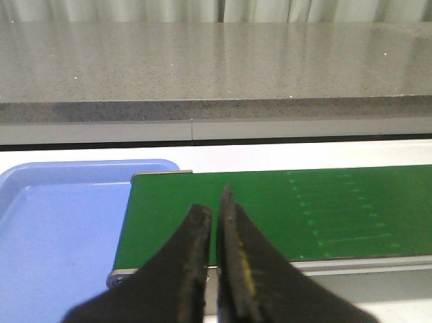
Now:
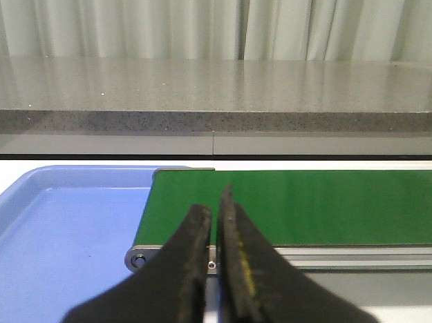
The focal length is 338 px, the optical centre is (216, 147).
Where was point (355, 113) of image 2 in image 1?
[332, 98]
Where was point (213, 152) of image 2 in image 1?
[192, 137]
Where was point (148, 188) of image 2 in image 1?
[128, 182]
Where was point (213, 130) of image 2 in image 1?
[191, 117]
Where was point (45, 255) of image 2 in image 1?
[30, 265]
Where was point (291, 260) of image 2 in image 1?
hidden
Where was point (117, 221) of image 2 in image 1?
[99, 224]
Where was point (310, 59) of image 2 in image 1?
[292, 21]
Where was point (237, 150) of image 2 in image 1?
[216, 135]
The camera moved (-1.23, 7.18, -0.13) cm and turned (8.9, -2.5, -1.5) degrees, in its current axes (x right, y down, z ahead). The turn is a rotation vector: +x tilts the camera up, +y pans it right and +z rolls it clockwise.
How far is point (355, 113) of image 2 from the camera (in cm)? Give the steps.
Match in image 1: (332, 98)
Lens distortion: small
With the camera's turn undone = (332, 98) rotated by (-8.9, 2.5, 1.5) degrees = (348, 154)
Shift in y = 154 - 113 = 41 px
Pixels from centre = 154 - 147 = 7 px
Depth = (focal length * move down - pixels from centre * move ahead) / shift = (338 * 7.18 - 7 * (-0.13)) / 41 = (2426.84 - (-0.91)) / 41 = 2427.75 / 41 = 59.2 cm
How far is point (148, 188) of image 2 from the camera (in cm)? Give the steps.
Match in image 1: (128, 182)
Lens distortion: small
With the camera's turn undone = (128, 182) rotated by (-8.9, 2.5, 1.5) degrees = (140, 234)
Shift in y = 234 - 188 = 46 px
Pixels from centre = 234 - 147 = 87 px
Depth = (focal length * move down - pixels from centre * move ahead) / shift = (338 * 7.18 - 87 * (-0.13)) / 46 = (2426.84 - (-11.31)) / 46 = 2438.15 / 46 = 53.0 cm
